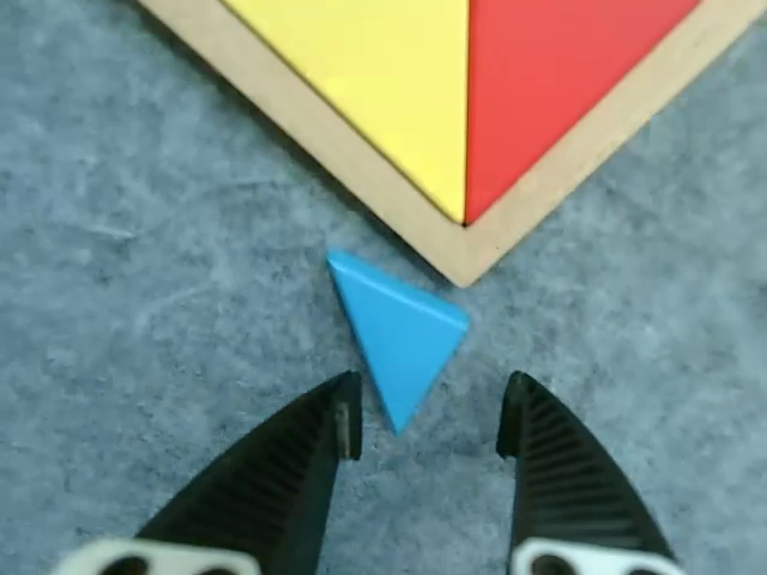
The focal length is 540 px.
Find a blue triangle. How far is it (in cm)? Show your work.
Pixel: (402, 330)
Edge pixels: (357, 343), (454, 304)
Size in pixels = √((454 − 357)² + (343 − 304)²) = 105 px
Actual size ≈ 2.3 cm
Depth = focal length × actual size ÷ size in pixels = 540 × 2.3 ÷ 105 = 11.8 cm
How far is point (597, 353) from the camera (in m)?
0.128
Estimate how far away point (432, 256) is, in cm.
11.1
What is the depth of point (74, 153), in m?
0.114
